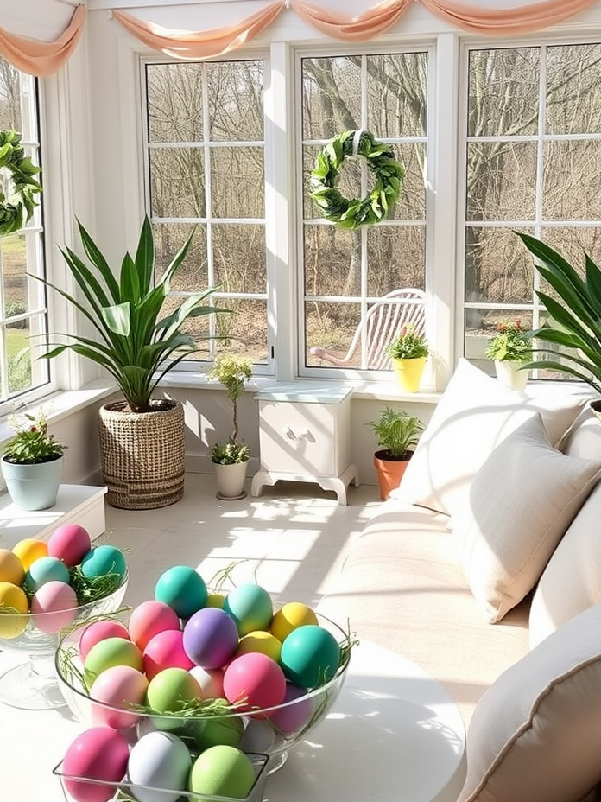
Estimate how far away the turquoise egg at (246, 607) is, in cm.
159.6
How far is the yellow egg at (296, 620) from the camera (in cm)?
161.7
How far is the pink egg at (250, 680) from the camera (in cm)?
140.0
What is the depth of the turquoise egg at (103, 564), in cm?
185.3
